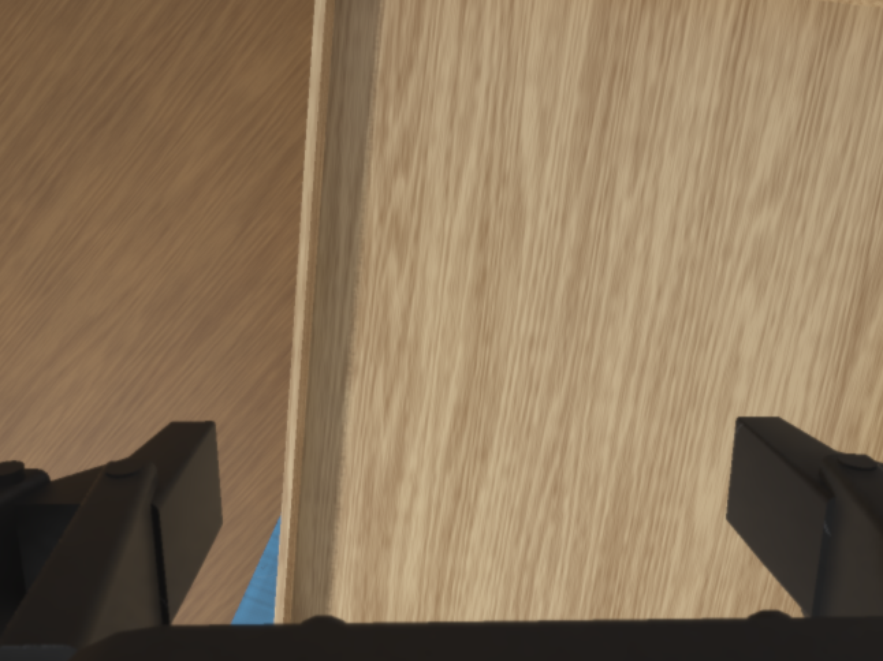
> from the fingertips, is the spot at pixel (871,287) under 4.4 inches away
no
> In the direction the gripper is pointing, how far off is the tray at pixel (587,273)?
7.2 inches ahead.
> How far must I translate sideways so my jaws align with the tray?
Close to 2.3 inches to the right.
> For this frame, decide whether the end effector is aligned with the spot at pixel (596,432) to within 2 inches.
no
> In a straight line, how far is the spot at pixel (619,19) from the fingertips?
It measures 8.6 inches.
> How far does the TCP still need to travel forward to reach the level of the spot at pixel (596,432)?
That'd be 7.2 inches.
